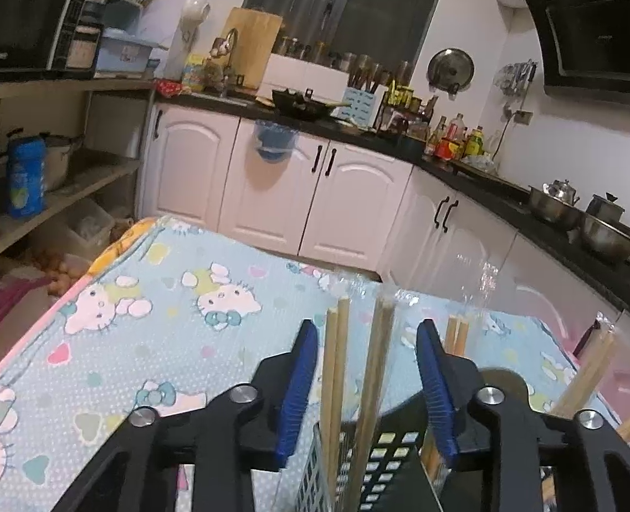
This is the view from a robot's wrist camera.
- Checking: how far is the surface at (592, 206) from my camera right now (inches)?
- 34.3 in
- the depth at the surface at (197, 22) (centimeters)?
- 147.6 cm
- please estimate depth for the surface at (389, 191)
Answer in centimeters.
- 158.0 cm
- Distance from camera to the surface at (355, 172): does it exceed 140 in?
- no
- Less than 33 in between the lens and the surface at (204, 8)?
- no
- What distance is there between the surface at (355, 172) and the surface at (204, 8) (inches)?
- 49.2 in
